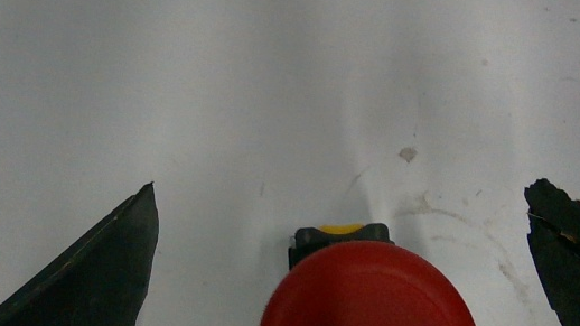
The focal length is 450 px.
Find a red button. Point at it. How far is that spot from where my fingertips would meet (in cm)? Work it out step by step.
Where the fingertips would meet: at (338, 211), depth: about 10.0 cm
Red button: at (370, 308), depth: about 7.5 cm
Ahead = object depth - fingertip depth = 7.5 - 10.0 = -2.5 cm
Right of the fingertips: about 0.3 cm
Down from the fingertips: about 1.1 cm
Straight-line distance = sqrt(ahead^2 + right^2 + down^2) = sqrt((-2.5)^2 + 0.3^2 + 1.1^2) = 2.7 cm
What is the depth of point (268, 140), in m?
0.154
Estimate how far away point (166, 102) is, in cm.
15.9
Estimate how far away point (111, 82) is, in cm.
16.2
